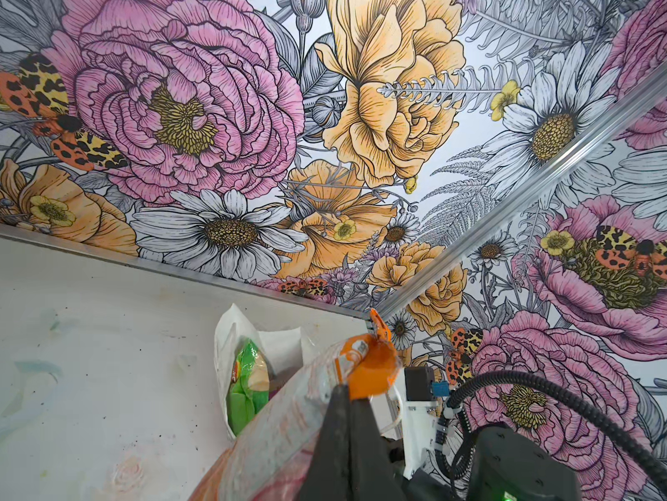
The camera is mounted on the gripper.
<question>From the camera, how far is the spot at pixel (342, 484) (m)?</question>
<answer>around 0.061 meters</answer>
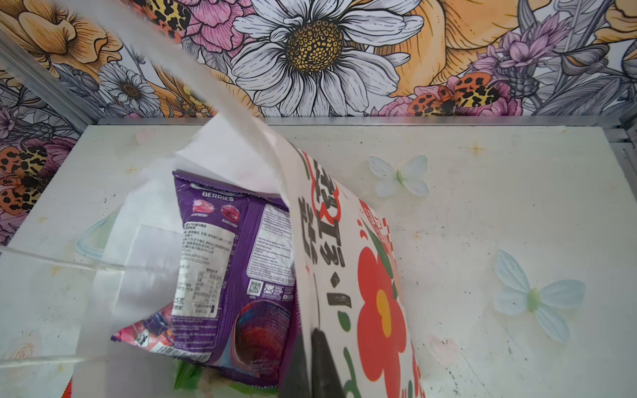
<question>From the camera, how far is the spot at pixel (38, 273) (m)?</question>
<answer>around 0.418 meters</answer>
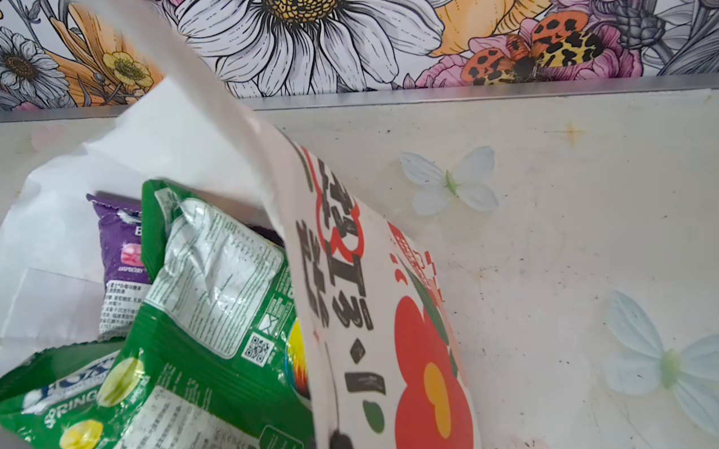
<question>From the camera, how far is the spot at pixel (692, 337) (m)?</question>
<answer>around 0.342 meters</answer>
